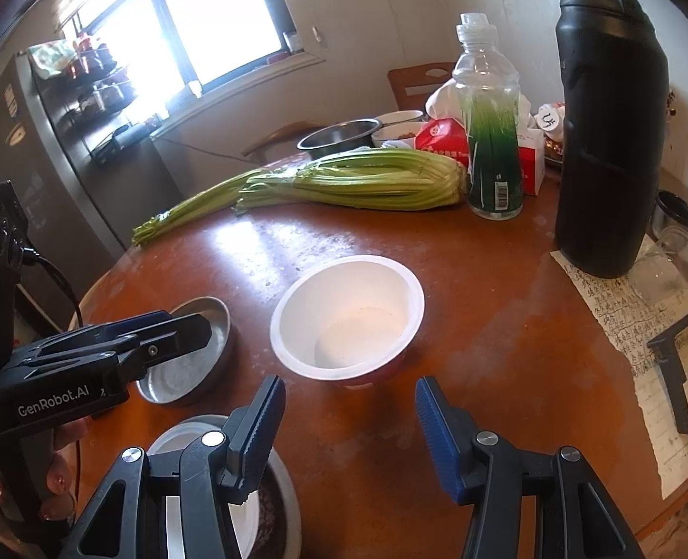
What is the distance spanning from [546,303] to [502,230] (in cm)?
10.9

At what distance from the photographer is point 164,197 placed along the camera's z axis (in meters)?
1.202

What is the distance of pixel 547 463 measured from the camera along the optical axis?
5.7 cm

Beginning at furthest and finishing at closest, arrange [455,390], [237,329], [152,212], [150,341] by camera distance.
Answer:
[152,212]
[237,329]
[455,390]
[150,341]

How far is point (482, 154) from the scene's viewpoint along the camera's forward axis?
0.257 meters

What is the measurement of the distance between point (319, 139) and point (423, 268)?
41.0cm

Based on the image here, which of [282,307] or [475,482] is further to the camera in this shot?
[282,307]

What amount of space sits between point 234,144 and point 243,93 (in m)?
0.263

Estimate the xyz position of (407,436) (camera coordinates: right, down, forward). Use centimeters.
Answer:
(4.2, 10.3, 17.0)

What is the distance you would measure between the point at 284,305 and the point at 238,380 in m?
0.093

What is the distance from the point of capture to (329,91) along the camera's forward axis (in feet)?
3.740

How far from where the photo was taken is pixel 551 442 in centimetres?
13.1

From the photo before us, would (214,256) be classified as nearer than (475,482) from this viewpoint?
No

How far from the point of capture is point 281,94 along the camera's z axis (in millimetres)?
1131

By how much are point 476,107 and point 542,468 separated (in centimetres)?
28.8

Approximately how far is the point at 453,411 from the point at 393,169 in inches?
12.63

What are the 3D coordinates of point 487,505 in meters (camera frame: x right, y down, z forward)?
(0.032, 0.050, 0.045)

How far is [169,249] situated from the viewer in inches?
20.81

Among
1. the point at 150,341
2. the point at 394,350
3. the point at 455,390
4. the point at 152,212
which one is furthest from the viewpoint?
the point at 152,212

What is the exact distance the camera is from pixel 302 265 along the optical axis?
34.1 centimetres

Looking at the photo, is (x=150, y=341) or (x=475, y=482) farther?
(x=150, y=341)

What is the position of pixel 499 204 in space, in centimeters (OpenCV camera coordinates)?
(16.8, -8.5, 28.1)

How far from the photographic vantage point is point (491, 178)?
0.880 feet
